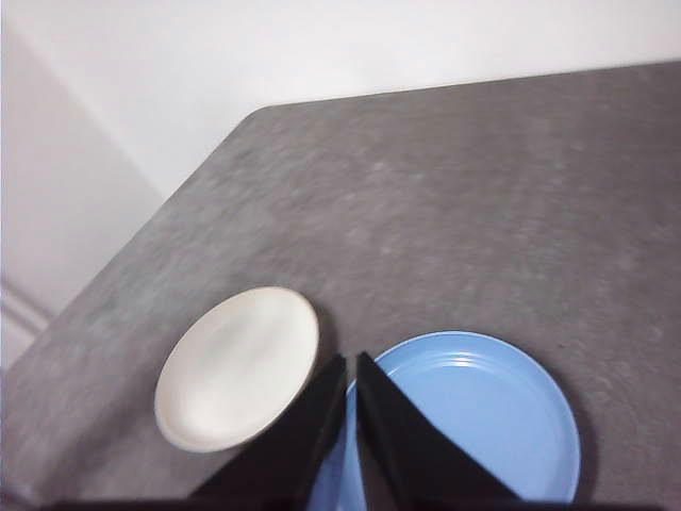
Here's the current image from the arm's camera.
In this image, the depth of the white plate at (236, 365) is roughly 550 millimeters.
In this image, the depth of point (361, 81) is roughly 866 millimeters.
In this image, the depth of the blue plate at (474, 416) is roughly 402 millimeters.
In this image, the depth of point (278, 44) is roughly 880 millimeters.
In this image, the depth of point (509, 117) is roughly 663 millimeters.
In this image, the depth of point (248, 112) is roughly 1071 millimeters.
